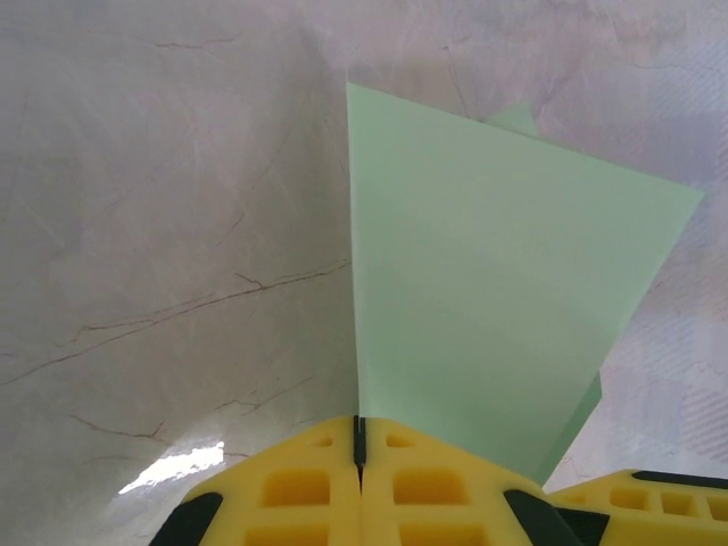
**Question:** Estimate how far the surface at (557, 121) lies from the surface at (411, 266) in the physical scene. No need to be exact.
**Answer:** about 104 mm

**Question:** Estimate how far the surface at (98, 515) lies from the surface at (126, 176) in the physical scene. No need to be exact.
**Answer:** about 68 mm

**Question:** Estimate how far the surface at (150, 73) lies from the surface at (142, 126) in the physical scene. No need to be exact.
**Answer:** about 11 mm

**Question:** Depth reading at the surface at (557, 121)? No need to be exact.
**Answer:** about 180 mm

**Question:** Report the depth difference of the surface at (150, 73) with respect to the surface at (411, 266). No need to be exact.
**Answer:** about -41 mm

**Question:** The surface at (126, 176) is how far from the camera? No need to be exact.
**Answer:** about 86 mm

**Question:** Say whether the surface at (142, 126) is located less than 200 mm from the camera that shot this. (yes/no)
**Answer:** yes

